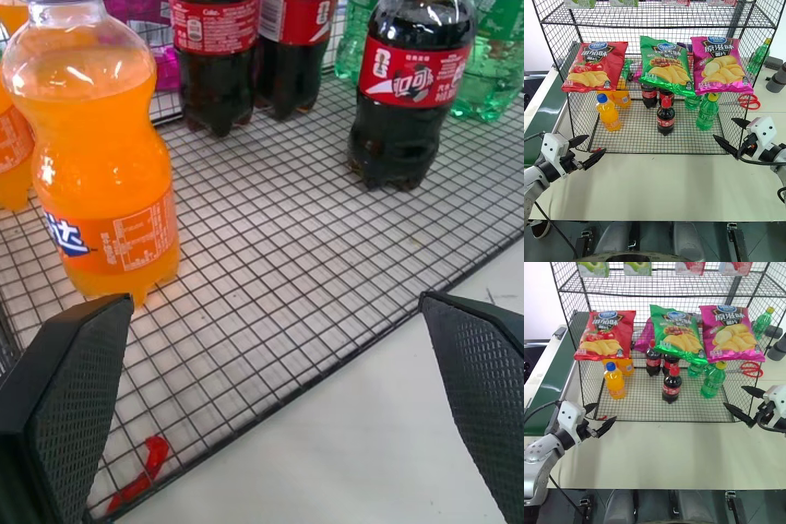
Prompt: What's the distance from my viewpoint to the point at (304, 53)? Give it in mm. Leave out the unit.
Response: 328

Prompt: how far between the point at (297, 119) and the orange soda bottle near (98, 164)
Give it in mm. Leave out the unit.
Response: 244

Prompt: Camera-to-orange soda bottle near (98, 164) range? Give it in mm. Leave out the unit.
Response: 174

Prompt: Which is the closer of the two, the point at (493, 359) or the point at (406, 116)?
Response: point at (493, 359)

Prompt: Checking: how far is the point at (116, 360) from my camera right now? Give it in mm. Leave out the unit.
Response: 92

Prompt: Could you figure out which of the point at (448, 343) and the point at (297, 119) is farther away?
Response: point at (297, 119)

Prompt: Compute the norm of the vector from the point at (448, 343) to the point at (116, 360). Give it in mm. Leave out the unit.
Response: 71

